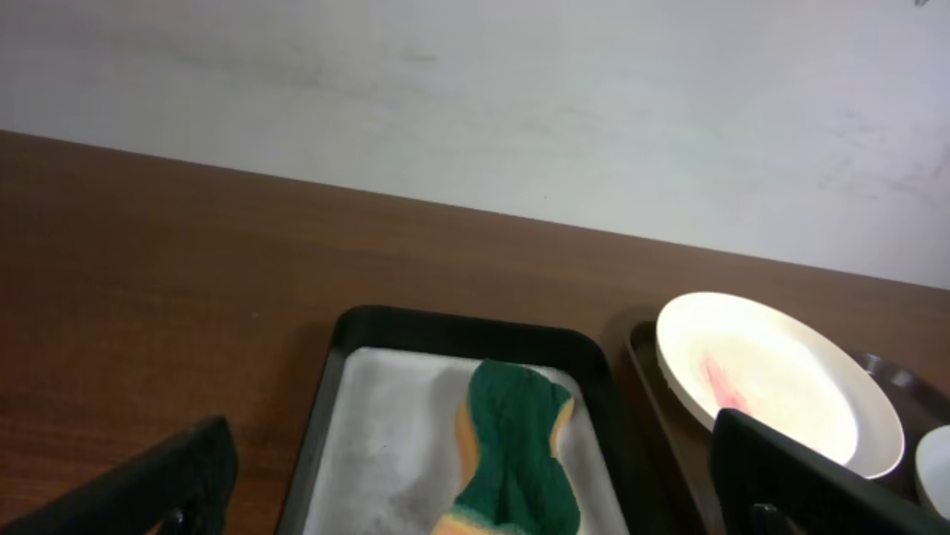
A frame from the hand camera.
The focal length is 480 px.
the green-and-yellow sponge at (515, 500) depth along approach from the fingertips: 10 centimeters
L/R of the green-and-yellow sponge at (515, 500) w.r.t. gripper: Right
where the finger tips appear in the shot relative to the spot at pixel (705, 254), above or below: Below
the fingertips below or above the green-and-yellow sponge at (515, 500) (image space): Above
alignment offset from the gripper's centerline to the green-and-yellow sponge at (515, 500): Right: 2 centimeters and down: 14 centimeters
